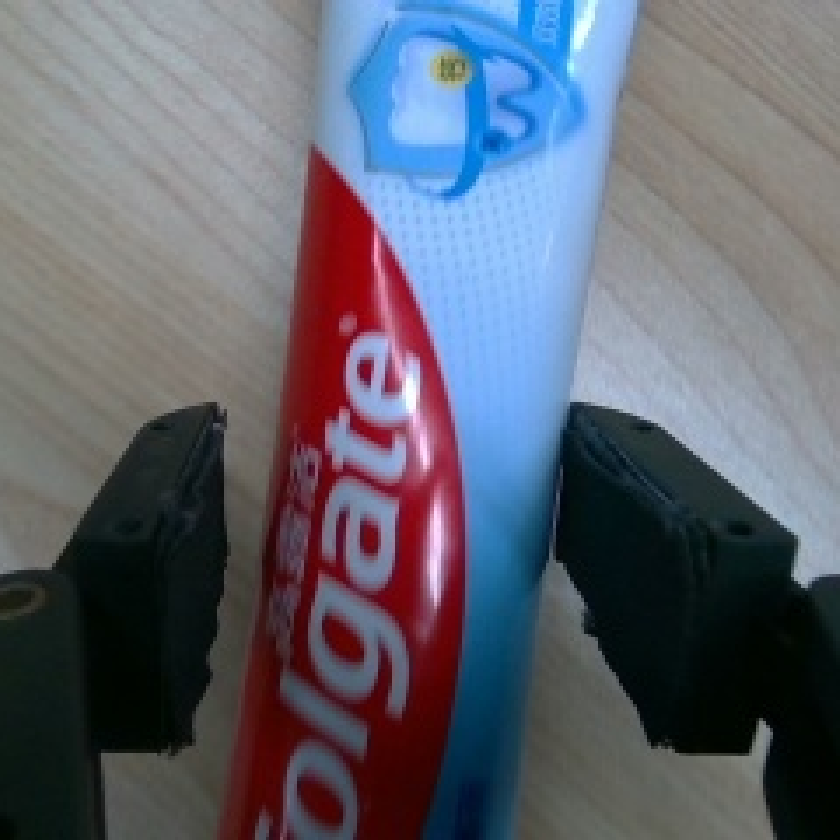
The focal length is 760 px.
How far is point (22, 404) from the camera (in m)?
0.129
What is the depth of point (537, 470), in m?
0.086
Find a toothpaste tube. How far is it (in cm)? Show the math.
Location: (470, 85)
Opposite edges: (285, 401), (556, 435)
Apparent span = √((556 − 285)² + (435 − 401)²) = 273 px
Physical span ≈ 3.1 cm
Distance = focal length × physical span / apparent span = 760 × 3.1 / 273 = 8.6 cm
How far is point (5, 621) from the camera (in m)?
0.063
